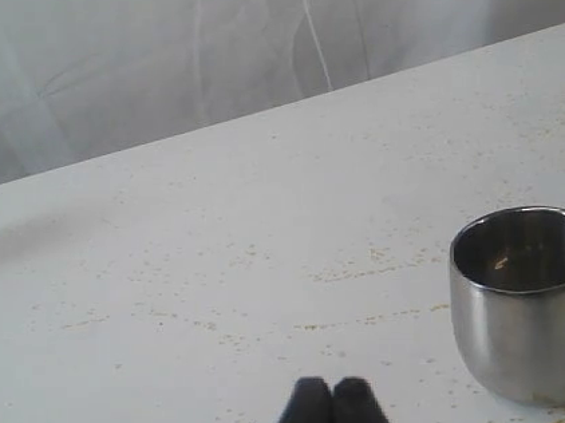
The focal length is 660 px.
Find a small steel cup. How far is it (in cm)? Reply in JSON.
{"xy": [532, 303], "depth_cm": 27.2}
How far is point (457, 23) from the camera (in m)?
0.770
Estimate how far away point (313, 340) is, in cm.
38.5
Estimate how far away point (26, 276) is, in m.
0.534
